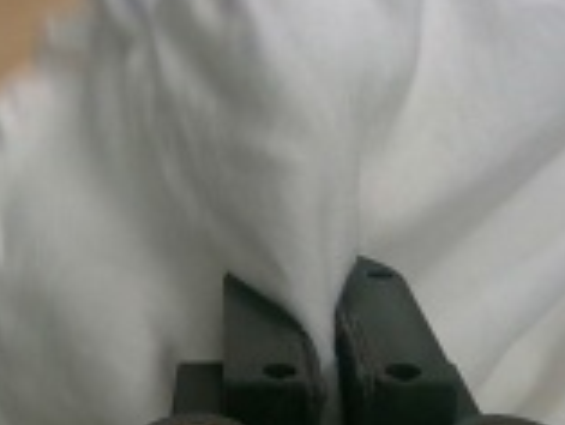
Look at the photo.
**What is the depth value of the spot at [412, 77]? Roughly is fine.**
13 cm

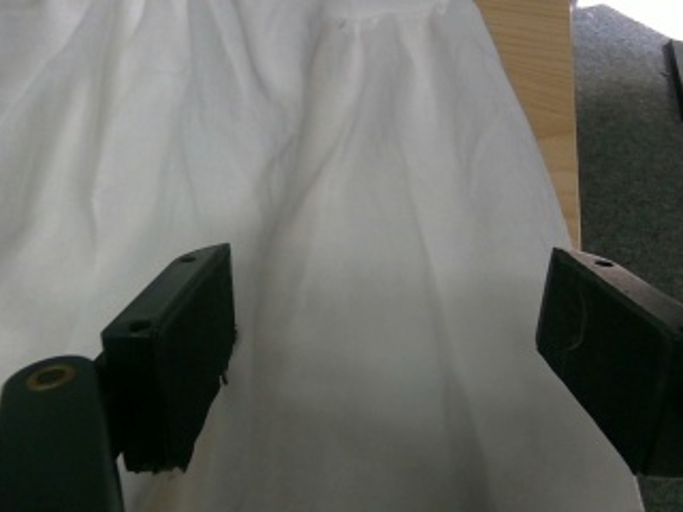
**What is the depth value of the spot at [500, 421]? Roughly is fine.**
12 cm

